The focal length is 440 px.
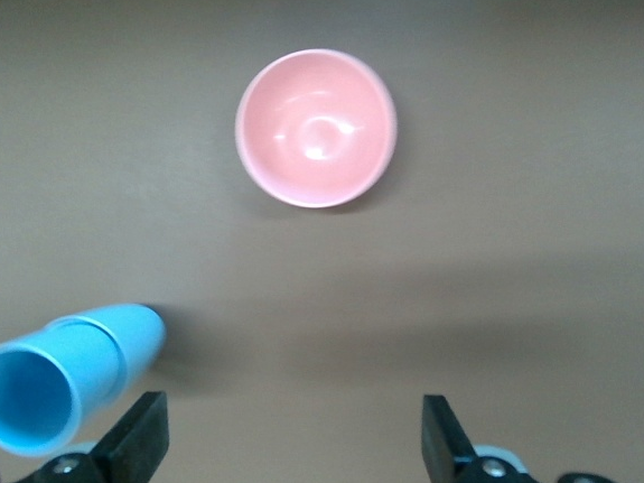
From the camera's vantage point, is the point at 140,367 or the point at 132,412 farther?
the point at 140,367

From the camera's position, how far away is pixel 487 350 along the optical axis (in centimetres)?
44.0

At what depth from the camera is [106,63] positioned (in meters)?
0.44

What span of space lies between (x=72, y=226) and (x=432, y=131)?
0.38 meters

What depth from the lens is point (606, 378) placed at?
43.6cm

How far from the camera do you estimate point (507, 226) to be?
43.0 cm

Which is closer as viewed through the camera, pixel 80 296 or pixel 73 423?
pixel 73 423

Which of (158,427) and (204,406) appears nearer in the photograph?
(158,427)

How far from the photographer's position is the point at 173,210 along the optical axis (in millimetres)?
446

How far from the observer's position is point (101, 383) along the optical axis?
0.32 metres

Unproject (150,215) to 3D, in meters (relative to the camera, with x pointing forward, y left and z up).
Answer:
(0.447, 0.176, 0.026)

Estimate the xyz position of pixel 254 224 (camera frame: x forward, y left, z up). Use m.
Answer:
(0.443, 0.068, 0.017)

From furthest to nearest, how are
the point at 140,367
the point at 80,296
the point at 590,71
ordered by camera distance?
the point at 80,296, the point at 590,71, the point at 140,367

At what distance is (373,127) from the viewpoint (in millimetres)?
394

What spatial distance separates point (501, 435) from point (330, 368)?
19.2 cm

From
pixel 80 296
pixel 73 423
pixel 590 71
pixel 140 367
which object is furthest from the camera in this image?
pixel 80 296

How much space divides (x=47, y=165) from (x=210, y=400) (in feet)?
0.98

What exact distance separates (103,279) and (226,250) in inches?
5.32

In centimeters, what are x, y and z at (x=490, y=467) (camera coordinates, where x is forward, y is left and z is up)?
(10.2, -4.0, -5.4)

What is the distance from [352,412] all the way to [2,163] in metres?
0.45

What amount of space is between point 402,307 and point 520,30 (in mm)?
294

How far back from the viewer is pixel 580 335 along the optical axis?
0.43m

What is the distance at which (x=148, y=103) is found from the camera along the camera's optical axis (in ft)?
1.44
